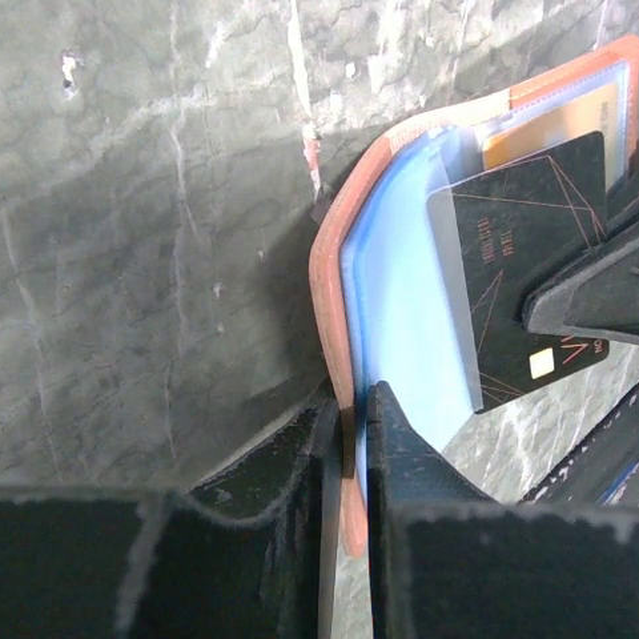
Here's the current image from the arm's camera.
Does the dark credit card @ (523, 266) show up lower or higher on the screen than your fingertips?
higher

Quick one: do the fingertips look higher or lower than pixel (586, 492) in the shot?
higher

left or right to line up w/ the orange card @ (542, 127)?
right

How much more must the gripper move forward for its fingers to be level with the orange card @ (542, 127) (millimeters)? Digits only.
71

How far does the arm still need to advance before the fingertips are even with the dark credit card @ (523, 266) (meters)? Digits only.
0.043

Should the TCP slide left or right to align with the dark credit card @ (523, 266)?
right

